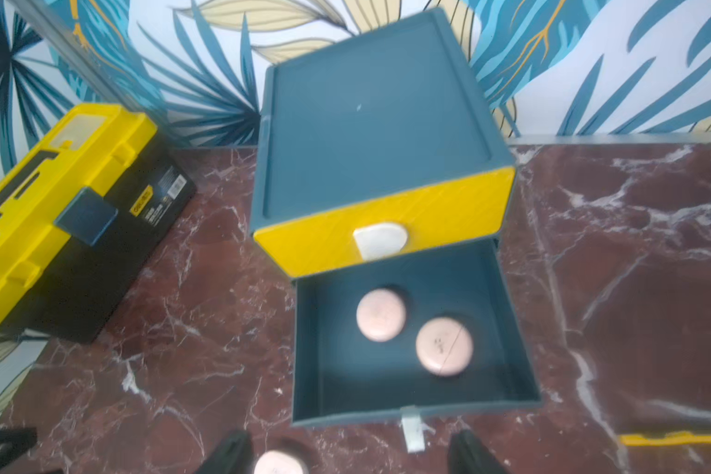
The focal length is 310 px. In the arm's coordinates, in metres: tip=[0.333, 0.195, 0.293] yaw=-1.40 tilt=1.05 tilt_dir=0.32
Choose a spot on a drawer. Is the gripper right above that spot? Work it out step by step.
Drawer: pixel (337, 373)
Spot straight below the gripper: (415, 469)
Error right in the picture ≈ -0.064 m
Error up in the picture ≈ 0.075 m
Picture right, in the arm's axes = (cos(yaw), sin(yaw)) = (cos(-1.40), sin(-1.40)) = (0.170, -0.985)
Picture up, in the arm's axes = (-sin(yaw), cos(yaw)) = (0.985, 0.170)
Move = error right × picture right + error up × picture up = -0.064 × (0.170, -0.985) + 0.075 × (0.985, 0.170) = (0.063, 0.076) m
Goal = tip + move = (0.333, 0.195) + (0.063, 0.076) = (0.396, 0.271) m
Distance to move = √(0.063² + 0.076²) = 0.099 m
Lined up (within 0.02 m)? 0.099 ≥ 0.02, so no
